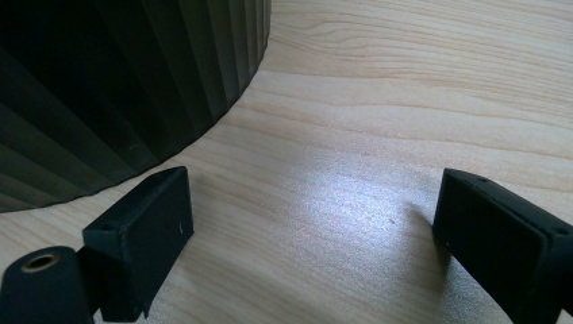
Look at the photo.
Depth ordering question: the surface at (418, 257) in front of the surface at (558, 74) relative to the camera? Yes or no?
yes
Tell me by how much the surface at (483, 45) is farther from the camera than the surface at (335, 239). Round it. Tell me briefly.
Roughly 2 in farther from the camera.
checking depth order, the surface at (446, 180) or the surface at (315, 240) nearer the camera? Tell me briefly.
The surface at (446, 180) is nearer the lens.
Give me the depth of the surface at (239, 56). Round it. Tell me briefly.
Its depth is about 4 in.
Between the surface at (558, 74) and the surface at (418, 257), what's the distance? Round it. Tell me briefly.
roughly 4 in
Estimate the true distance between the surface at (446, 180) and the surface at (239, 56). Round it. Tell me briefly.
Close to 3 in.
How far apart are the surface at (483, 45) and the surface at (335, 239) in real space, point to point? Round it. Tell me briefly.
They're about 5 in apart.
